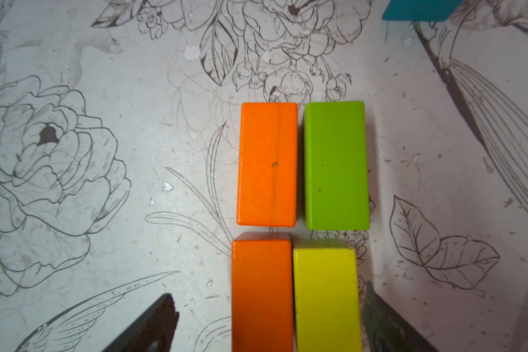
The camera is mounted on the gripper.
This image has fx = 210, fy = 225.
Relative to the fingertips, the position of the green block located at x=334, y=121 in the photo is higher.
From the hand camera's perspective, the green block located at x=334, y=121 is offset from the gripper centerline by 7 cm up.
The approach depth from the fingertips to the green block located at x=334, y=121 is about 5 cm.
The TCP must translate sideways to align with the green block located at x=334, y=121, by 3 cm right.
